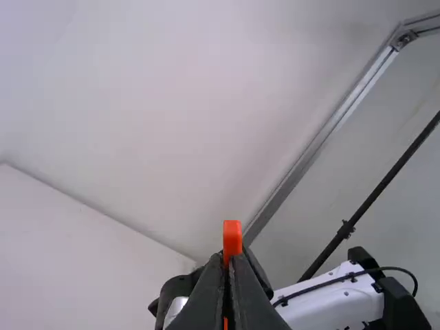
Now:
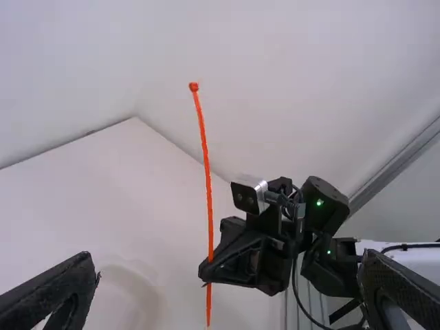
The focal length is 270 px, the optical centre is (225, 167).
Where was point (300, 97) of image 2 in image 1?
[191, 133]
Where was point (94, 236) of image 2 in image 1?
out of view
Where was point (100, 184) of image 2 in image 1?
out of view
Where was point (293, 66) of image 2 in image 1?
[180, 104]
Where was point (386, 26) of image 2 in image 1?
[257, 68]
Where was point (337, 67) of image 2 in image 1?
[222, 104]
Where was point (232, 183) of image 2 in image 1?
moved
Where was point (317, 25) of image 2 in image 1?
[198, 66]
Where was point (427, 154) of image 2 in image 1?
[307, 176]
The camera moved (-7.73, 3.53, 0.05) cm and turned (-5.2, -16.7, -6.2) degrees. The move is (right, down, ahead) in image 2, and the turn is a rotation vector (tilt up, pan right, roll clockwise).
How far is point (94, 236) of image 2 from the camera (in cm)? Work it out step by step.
Same point in image 1: out of view, so can't triangulate
Depth: about 51.7 cm
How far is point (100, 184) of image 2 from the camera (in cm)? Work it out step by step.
Same point in image 1: out of view, so can't triangulate
Depth: about 62.5 cm
